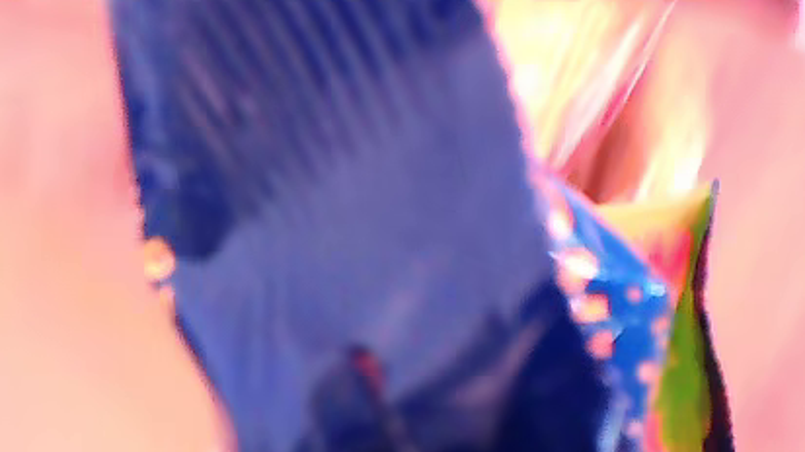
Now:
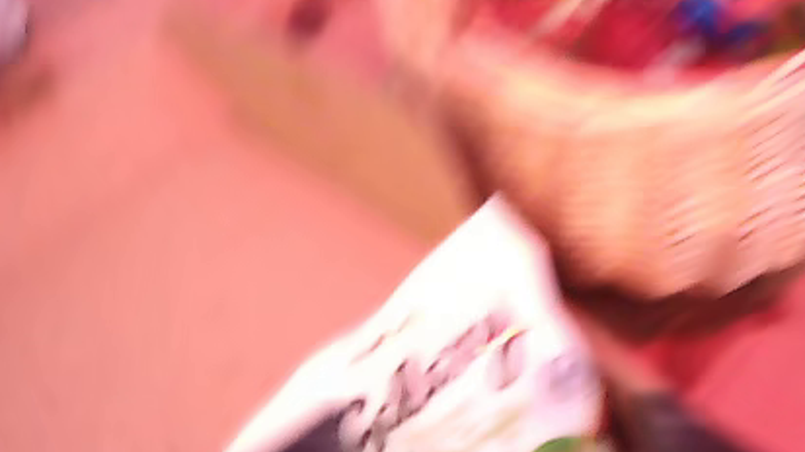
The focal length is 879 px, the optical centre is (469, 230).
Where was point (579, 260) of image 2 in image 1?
out of view
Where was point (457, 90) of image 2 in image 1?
hidden
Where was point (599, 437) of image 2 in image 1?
out of view
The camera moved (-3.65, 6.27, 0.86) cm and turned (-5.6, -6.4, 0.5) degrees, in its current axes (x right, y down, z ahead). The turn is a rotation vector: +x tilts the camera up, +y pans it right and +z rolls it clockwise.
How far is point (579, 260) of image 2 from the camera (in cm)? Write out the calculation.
In image 1: out of view, so can't triangulate
Estimated depth ≈ 34.1 cm
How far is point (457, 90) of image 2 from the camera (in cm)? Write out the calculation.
In image 1: hidden, so can't triangulate
Estimated depth ≈ 30.5 cm
